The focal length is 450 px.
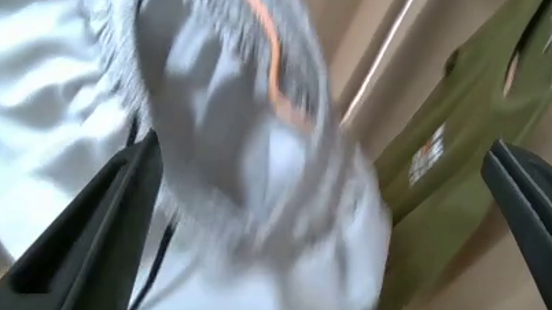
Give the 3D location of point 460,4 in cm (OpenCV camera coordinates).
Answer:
(30.1, -24.4, 72.5)

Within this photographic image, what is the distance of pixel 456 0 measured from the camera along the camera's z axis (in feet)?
2.38

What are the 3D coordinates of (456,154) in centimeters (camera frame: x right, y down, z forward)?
(17.6, 0.0, 43.1)

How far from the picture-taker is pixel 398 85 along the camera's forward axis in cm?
87.1

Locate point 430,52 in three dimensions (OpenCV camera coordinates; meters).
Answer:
(0.277, -0.182, 0.796)

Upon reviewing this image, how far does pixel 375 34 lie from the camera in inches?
31.17

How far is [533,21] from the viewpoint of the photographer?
0.46 meters

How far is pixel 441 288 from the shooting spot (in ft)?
3.04

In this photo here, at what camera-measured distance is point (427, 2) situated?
754 mm

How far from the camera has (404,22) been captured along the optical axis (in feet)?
2.54

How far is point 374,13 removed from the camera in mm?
775

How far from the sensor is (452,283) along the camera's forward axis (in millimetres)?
902
